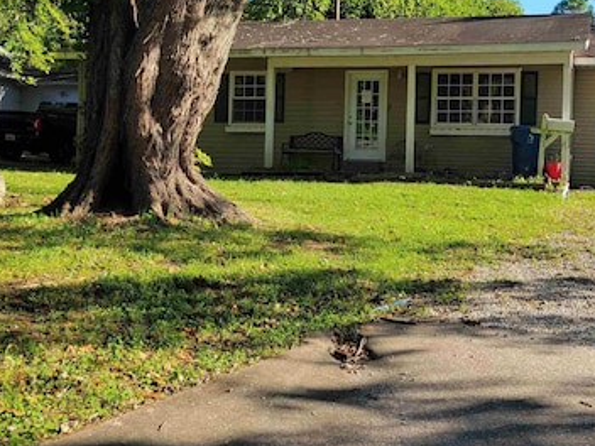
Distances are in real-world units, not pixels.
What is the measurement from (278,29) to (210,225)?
12362 millimetres

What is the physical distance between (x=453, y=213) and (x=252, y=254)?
13.0 ft

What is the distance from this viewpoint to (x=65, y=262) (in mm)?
5917

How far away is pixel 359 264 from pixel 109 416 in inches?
134

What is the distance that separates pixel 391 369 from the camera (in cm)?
402

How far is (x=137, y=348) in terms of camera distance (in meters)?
4.25

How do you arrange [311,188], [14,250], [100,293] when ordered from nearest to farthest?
[100,293]
[14,250]
[311,188]

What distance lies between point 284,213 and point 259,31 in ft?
35.9

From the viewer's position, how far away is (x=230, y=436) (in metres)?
3.22

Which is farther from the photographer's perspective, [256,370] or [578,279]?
[578,279]

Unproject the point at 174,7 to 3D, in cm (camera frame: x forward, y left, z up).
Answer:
(714, 120, 212)

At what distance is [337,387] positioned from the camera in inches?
149

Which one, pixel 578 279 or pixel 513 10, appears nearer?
pixel 578 279

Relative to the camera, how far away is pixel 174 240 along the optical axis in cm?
686

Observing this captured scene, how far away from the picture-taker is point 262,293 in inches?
215

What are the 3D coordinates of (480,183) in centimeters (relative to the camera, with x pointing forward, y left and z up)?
(1364, -356, 76)

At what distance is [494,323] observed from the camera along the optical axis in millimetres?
4779

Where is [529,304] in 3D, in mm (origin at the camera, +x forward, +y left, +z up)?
(5206, -1719, -611)

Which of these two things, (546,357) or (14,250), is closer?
(546,357)

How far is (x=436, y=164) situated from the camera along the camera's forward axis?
16363 millimetres

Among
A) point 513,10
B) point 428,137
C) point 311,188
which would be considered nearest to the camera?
point 311,188

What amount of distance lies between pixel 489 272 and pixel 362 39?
1133 cm

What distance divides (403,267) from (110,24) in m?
3.91
